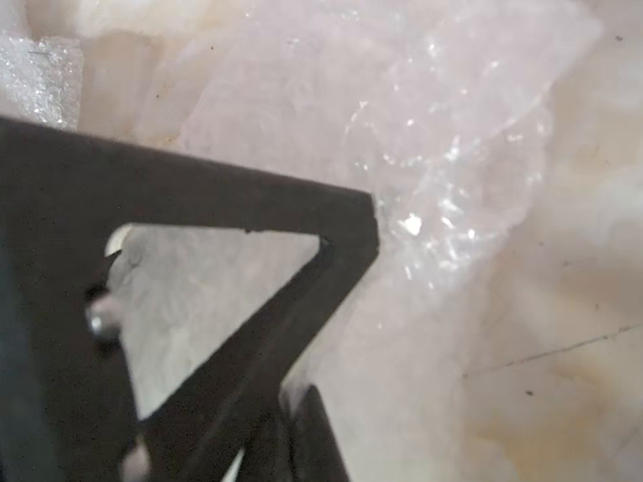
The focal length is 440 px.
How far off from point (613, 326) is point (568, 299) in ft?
0.041

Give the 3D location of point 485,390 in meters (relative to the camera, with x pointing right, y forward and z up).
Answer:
(0.051, 0.153, -0.043)

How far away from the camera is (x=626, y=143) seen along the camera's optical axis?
5.83 inches

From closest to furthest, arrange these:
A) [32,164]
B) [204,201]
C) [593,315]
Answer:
1. [32,164]
2. [204,201]
3. [593,315]

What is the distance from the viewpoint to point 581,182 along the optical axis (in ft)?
0.496

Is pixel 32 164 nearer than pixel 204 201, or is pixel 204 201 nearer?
pixel 32 164

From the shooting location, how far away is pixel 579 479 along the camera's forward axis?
14.0 cm

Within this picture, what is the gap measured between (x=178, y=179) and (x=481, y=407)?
0.414 feet

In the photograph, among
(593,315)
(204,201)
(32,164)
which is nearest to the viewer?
(32,164)

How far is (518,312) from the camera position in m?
0.153

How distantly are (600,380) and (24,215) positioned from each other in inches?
5.97

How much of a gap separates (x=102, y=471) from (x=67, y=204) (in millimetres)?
33

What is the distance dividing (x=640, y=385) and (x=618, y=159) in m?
0.063

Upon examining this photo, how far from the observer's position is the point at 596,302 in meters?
0.145

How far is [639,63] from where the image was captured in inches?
5.94

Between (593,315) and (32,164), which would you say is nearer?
(32,164)

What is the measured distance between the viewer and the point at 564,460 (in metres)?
0.142

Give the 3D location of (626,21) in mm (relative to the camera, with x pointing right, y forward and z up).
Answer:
(106, 155, 72)

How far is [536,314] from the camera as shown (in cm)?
15.1

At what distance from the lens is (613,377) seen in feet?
0.460

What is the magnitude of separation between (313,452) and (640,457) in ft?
0.335

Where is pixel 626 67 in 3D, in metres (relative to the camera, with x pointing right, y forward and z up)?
(0.102, 0.152, 0.056)
